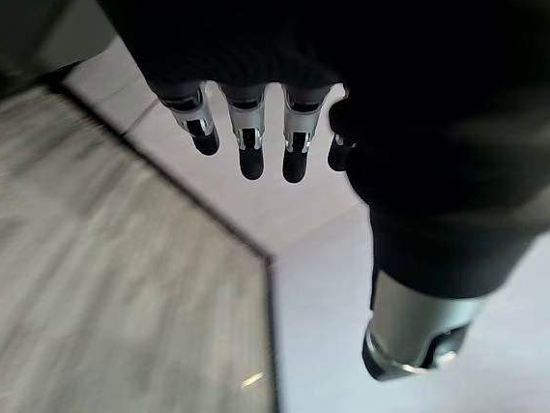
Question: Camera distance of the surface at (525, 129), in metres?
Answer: 0.050 m

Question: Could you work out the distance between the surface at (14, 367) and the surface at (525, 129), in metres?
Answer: 0.809 m

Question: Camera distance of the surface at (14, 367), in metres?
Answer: 0.561 m

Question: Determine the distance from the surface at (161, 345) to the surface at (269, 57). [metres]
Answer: 0.915 m

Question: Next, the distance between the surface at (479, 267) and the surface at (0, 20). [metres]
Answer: 0.783 m

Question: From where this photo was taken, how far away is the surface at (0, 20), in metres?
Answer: 0.544 m

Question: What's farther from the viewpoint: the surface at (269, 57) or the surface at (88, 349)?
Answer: the surface at (88, 349)

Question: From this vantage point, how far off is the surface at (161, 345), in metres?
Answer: 0.815 m

